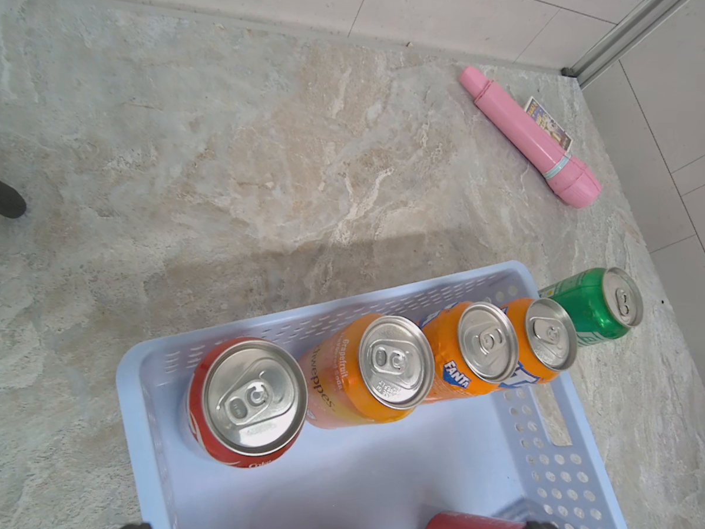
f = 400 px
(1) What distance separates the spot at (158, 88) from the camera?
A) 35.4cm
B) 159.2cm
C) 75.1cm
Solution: A)
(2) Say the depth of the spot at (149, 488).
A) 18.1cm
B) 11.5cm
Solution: A)
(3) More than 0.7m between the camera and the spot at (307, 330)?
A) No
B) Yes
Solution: A)
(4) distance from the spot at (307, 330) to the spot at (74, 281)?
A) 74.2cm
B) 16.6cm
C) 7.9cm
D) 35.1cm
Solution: B)
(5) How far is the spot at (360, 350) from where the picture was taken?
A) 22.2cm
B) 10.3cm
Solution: A)
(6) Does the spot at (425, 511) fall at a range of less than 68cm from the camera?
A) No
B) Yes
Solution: B)
